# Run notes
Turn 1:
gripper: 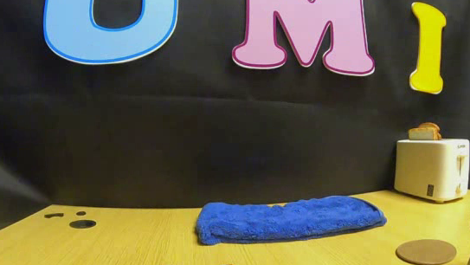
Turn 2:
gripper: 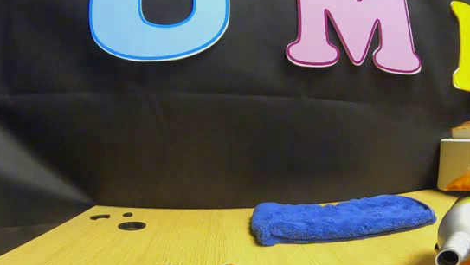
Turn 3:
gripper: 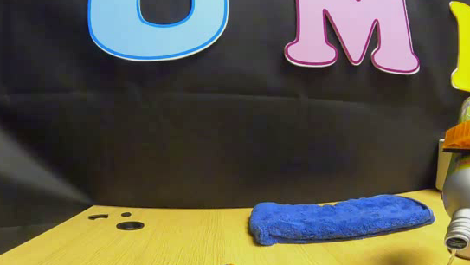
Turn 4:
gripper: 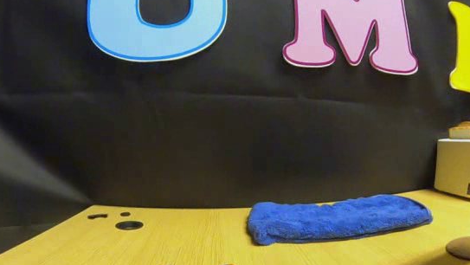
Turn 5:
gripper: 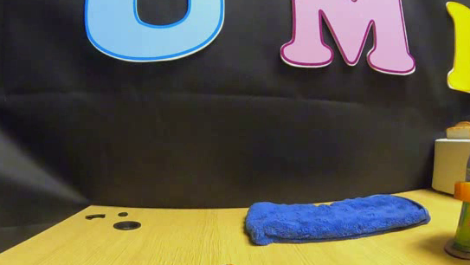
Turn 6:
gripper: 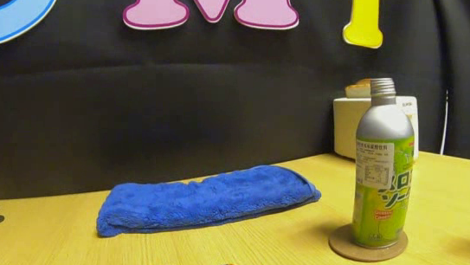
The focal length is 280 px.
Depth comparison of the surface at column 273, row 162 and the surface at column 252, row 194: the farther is the surface at column 273, row 162.
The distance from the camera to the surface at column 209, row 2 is forty-seven centimetres.
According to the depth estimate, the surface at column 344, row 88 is sixty-seven centimetres from the camera.
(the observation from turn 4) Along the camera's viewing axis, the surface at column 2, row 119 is forty-six centimetres out.
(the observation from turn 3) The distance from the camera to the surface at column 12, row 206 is forty-six centimetres.
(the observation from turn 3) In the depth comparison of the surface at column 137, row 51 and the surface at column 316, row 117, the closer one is the surface at column 137, row 51.
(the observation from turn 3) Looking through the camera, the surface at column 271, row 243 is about forty-one centimetres away.
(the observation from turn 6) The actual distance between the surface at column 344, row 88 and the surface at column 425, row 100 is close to thirty-five centimetres.
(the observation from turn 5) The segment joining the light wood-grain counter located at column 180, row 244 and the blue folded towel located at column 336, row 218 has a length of twenty-eight centimetres.
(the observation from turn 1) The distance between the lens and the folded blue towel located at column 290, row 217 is forty-eight centimetres.
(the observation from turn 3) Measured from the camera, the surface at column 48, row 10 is forty-four centimetres away.
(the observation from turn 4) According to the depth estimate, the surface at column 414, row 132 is sixty-three centimetres from the camera.
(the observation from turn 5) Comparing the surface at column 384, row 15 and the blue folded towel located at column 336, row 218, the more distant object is the surface at column 384, row 15.
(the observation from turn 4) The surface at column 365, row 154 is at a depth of sixty-two centimetres.
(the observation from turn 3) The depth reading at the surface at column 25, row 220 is forty-seven centimetres.
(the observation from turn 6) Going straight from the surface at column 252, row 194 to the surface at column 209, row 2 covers forty centimetres.
